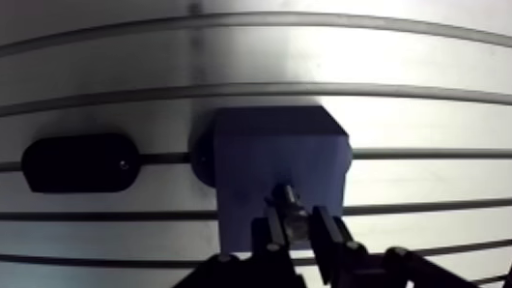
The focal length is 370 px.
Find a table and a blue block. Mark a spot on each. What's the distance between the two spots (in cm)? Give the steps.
Table: pixel (404, 58), depth: about 23.8 cm
Blue block: pixel (258, 158), depth: about 20.3 cm
Difference in the image plane: about 13.6 cm
Depth difference = 23.8 - 20.3 = 3.5 cm
Distance = sqrt(difference in the image plane^2 + depth difference^2) = sqrt(13.6^2 + 3.5^2) = 14.0 cm
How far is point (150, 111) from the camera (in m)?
0.26
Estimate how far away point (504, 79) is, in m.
0.24
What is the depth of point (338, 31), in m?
0.23
